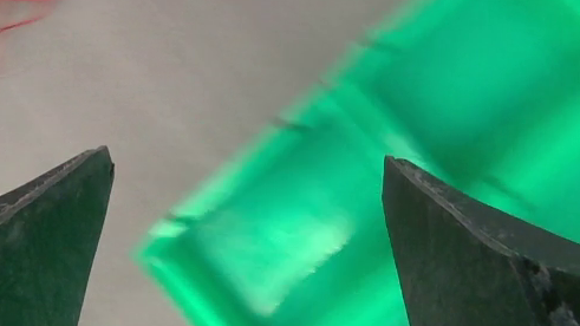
Measure the gap from the fingertips to the green bin tray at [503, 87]. I need it in centimeters.
The fingertips are 28.9 centimeters from the green bin tray.
